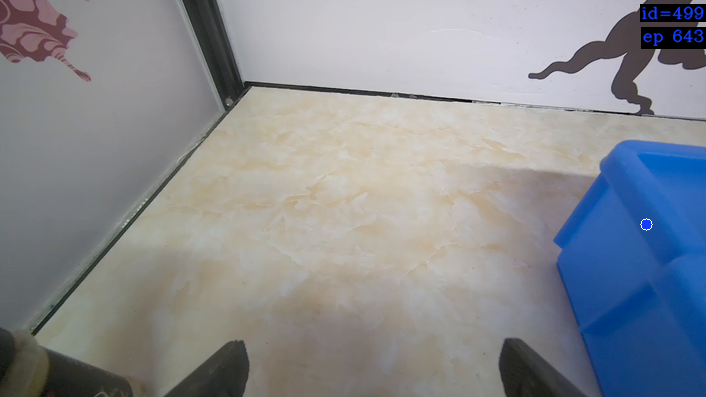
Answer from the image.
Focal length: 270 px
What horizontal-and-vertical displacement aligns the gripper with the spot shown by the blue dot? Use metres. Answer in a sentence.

Depth aside, aligning with the spot shown by the blue dot needs a move of 0.130 m right and 0.025 m up.

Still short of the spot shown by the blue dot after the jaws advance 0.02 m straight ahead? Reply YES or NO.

YES.

